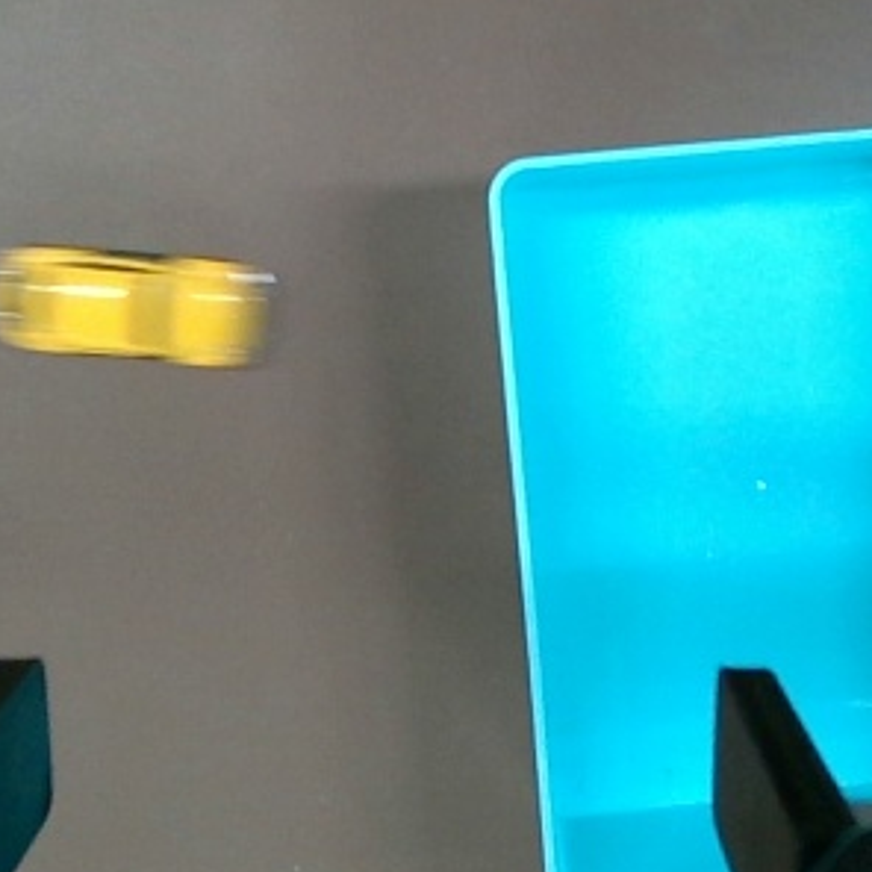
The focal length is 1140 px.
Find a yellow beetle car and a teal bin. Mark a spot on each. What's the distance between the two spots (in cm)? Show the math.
Yellow beetle car: pixel (187, 310), depth ~ 49.5 cm
Teal bin: pixel (823, 369), depth ~ 52.6 cm
Offset across the image ~ 28.7 cm
Depth offset = 52.6 - 49.5 = 3.1 cm
Total distance = sqrt(offset across the image**2 + depth offset**2) = sqrt(28.7**2 + 3.1**2) = 28.9 cm
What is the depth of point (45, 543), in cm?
51.2
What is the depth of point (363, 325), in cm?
51.4
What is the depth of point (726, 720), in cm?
13.9
